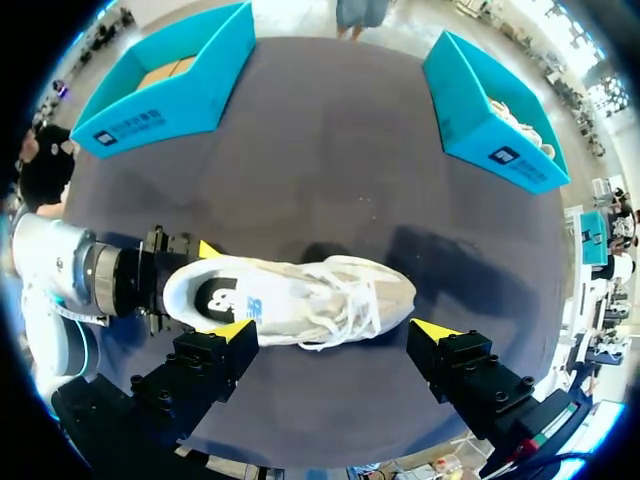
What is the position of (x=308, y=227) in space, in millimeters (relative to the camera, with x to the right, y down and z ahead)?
(-35, -25, 283)

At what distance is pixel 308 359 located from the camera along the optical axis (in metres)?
0.267

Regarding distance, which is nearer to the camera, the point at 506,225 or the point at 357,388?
the point at 357,388

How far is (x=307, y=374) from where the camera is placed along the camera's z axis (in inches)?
10.40

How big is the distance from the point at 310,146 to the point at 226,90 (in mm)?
203

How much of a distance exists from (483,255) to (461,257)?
0.062m

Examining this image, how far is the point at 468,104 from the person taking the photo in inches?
9.25

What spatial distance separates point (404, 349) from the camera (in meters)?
0.287

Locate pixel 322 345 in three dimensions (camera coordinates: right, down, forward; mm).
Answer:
(-11, 95, 185)

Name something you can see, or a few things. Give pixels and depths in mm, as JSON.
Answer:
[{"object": "sneaker", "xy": [299, 300], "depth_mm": 187}]

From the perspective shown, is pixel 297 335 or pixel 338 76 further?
pixel 338 76

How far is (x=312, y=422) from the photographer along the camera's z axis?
256mm

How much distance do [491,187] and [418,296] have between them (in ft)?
0.947

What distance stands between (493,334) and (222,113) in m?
0.673

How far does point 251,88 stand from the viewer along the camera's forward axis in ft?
0.947

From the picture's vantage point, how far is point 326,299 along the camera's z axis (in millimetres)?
195

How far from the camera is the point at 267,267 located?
180mm

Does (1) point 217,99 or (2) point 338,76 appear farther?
(2) point 338,76
